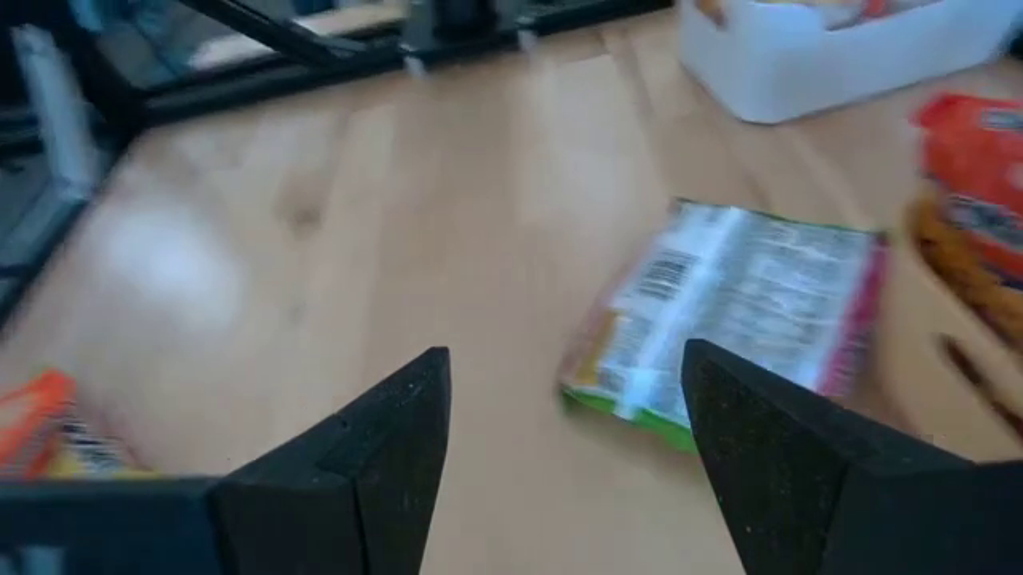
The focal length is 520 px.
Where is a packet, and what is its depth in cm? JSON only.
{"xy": [736, 320], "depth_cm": 21.6}
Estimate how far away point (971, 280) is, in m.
0.156
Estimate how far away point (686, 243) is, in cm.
25.0
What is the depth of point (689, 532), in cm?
20.0
